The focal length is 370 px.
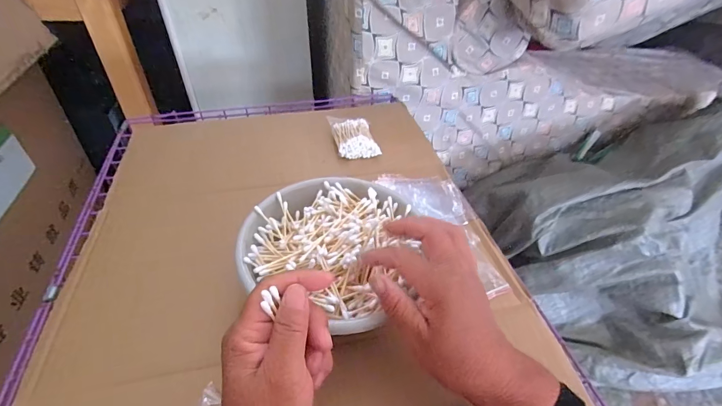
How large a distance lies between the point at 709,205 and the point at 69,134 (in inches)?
62.03

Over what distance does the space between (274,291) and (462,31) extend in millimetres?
627

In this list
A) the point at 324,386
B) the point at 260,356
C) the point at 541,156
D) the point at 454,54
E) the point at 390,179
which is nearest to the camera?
the point at 260,356

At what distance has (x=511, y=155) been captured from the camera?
0.93 meters

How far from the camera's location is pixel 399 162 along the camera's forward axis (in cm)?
58.2

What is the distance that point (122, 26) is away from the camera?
3.058 ft

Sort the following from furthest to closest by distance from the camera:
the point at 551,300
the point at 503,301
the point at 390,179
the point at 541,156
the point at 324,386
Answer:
the point at 541,156 > the point at 551,300 > the point at 390,179 > the point at 503,301 > the point at 324,386

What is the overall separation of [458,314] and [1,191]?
0.92 metres

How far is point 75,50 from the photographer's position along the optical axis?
1.00m

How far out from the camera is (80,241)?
0.44m

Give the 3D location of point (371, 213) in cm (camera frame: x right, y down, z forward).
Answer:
(1.1, 1.2, 41.7)

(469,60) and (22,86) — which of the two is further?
(22,86)

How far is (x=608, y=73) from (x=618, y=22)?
0.51 m

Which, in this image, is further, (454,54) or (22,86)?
(22,86)

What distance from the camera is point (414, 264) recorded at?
285 mm

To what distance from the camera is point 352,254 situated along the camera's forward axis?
345 mm

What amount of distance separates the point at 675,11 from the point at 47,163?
5.217 ft

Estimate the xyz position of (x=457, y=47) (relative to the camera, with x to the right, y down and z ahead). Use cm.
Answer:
(18.5, -29.7, 70.1)

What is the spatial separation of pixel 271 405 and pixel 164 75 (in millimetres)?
1205

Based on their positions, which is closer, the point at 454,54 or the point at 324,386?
the point at 324,386

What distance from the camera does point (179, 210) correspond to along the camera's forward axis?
1.619 feet

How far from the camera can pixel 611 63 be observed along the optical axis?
1052mm

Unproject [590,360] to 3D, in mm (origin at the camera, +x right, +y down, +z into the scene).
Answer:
(473, 325, 758)
